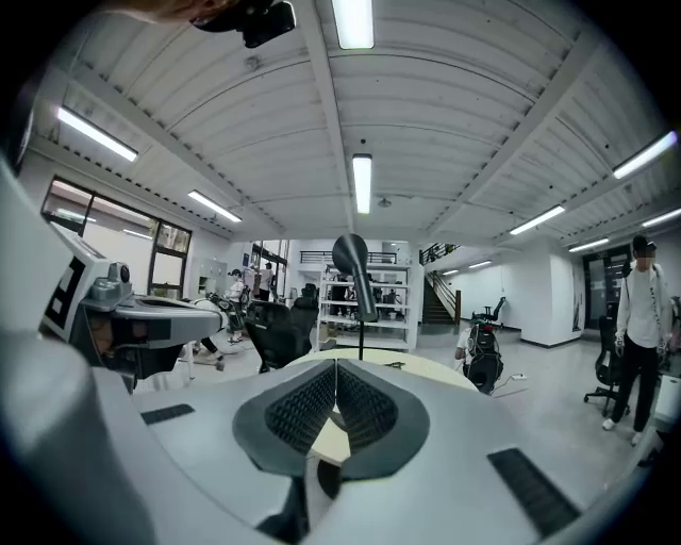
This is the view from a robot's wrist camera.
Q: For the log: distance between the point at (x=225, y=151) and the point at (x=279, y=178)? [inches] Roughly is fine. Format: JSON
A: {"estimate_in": 35}
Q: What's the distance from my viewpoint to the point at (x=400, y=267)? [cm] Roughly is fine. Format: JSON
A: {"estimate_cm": 342}
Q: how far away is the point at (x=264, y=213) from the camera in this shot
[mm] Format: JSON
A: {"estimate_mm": 3399}
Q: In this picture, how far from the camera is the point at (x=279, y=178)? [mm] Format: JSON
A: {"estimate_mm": 2247}
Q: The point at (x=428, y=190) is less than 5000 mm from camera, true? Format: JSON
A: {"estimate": true}
